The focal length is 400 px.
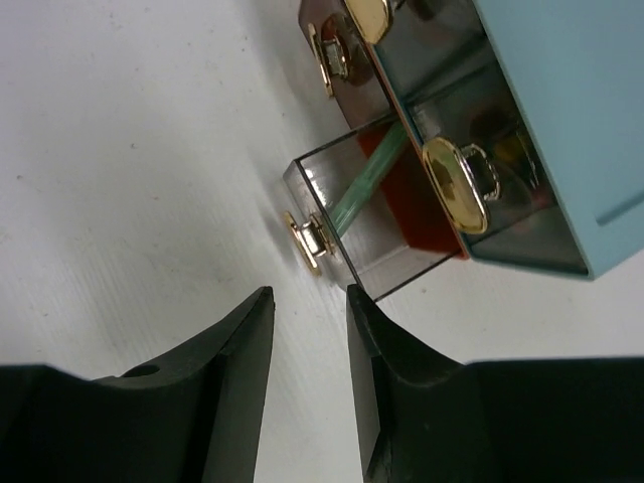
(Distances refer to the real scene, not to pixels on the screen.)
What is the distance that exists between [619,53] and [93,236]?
0.257 m

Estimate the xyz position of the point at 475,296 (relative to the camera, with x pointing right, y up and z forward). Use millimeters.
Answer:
(106, -36, 279)

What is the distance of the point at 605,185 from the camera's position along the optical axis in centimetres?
12.2

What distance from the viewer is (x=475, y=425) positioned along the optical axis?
3.2 cm

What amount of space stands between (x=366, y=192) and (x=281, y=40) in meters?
0.110

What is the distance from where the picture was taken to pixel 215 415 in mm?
70

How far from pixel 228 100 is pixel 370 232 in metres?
0.121

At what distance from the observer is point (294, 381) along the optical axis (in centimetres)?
25.7

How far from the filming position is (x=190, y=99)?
0.237 metres

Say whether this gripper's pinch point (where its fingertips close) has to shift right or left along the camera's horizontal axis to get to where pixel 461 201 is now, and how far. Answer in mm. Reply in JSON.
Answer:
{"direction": "right", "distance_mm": 56}

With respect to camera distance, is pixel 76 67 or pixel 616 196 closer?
pixel 616 196

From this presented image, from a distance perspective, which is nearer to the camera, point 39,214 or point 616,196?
point 616,196

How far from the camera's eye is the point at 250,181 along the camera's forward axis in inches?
9.68

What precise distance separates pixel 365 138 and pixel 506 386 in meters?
0.231

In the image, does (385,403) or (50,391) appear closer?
(50,391)

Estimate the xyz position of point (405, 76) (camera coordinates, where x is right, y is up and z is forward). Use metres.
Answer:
(0.034, 0.071, 0.167)

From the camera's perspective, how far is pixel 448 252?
0.682 ft

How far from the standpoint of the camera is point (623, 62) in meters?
0.123

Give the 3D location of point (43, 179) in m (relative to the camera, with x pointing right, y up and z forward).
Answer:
(-0.159, 0.037, 0.224)

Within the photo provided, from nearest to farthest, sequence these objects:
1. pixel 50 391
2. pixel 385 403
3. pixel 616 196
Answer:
pixel 50 391, pixel 385 403, pixel 616 196

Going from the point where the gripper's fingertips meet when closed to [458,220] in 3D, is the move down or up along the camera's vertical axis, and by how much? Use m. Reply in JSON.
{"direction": "up", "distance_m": 0.028}

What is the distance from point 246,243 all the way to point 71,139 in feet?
0.378

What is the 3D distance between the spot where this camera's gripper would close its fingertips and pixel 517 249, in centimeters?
8.1

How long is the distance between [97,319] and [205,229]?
0.082 metres

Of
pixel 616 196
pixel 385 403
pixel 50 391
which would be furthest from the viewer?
pixel 616 196

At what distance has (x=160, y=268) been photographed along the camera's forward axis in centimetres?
23.8

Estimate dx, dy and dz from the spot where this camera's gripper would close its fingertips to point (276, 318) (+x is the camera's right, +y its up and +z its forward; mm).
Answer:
(-25, -28, 103)
